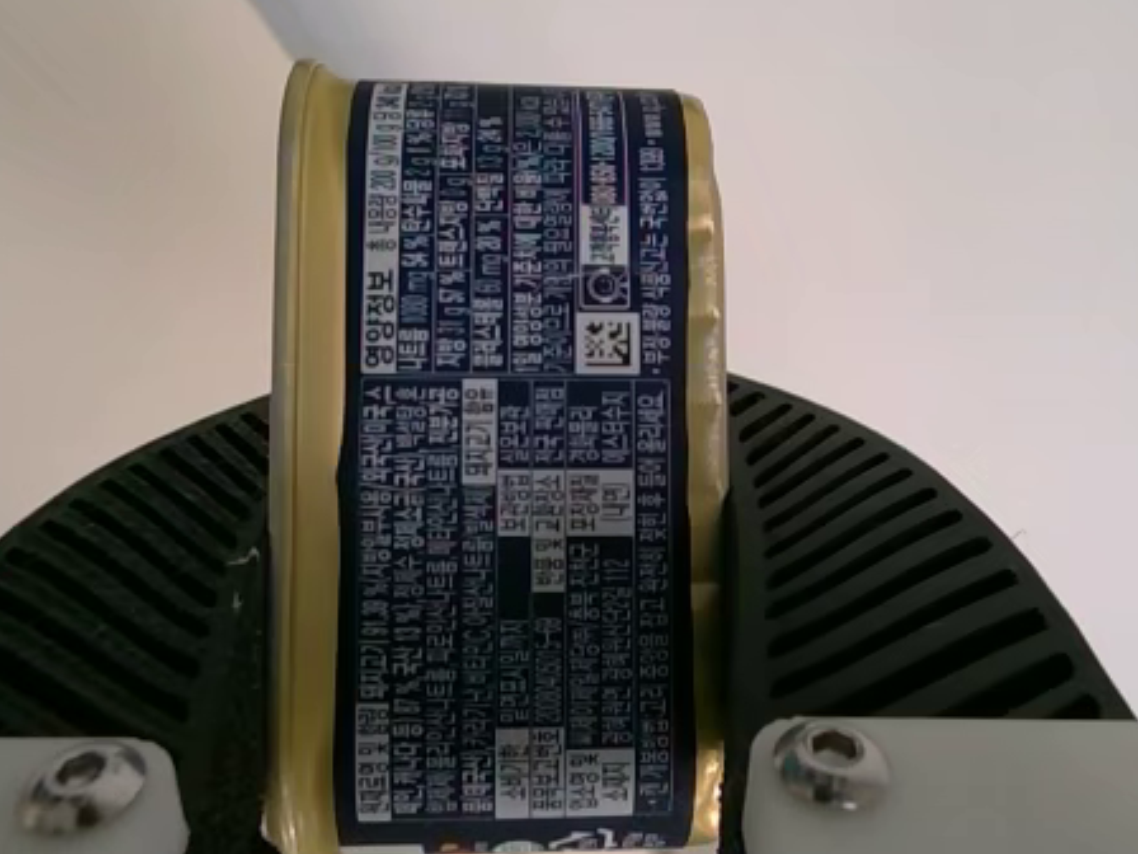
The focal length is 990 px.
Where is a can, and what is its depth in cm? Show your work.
Pixel: (499, 440)
Opposite edges: (491, 851), (504, 88)
Apparent size = √((504 − 491)² + (851 − 88)²) = 763 px
True size ≈ 8.0 cm
Distance = focal length × true size / apparent size = 990 × 8.0 / 763 = 10.4 cm
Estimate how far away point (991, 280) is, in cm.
61.2
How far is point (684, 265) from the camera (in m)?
0.107
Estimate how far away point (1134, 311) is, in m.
0.600
